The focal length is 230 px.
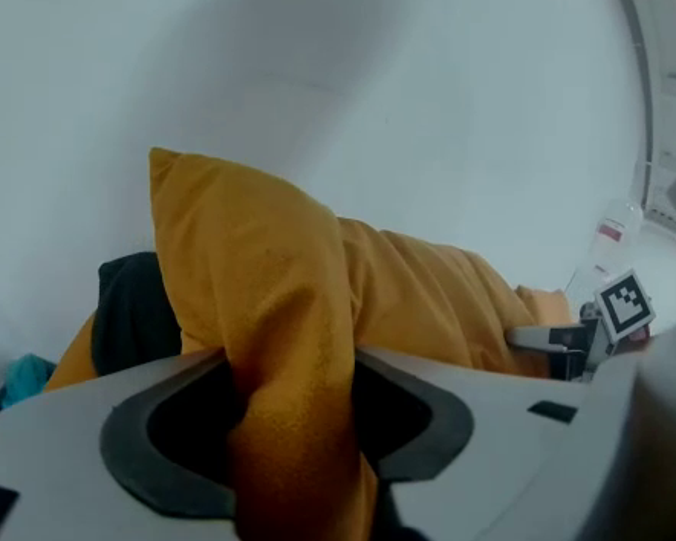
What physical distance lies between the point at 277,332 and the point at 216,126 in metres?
0.238

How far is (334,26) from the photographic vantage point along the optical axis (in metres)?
0.187

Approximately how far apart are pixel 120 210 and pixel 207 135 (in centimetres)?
14.5

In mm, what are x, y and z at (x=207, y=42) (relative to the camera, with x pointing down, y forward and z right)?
(-237, 143, -126)

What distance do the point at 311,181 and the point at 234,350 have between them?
25.0 cm

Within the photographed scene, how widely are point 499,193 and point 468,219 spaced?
12.3 centimetres

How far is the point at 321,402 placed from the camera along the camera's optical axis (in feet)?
0.296

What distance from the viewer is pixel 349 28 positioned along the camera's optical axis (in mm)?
197

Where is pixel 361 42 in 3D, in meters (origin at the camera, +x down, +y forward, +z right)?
(-0.290, 0.217, 0.046)

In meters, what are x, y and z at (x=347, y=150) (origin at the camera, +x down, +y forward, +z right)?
(-0.164, 0.294, 0.018)

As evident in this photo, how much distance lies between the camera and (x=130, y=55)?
4.57 inches

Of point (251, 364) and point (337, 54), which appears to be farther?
point (337, 54)

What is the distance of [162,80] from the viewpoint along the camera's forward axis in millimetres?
148

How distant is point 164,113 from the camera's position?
6.61 inches

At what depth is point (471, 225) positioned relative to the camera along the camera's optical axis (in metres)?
0.519

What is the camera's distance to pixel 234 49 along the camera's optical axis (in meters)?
0.160

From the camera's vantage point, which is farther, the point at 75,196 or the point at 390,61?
the point at 390,61

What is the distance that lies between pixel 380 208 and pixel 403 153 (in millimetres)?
101

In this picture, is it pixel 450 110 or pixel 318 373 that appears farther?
pixel 450 110

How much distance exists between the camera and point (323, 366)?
91 millimetres

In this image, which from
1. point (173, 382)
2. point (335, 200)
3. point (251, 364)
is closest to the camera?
point (173, 382)

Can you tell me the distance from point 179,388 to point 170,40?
31.0 cm

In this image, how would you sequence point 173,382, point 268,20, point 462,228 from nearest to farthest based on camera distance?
1. point 173,382
2. point 268,20
3. point 462,228
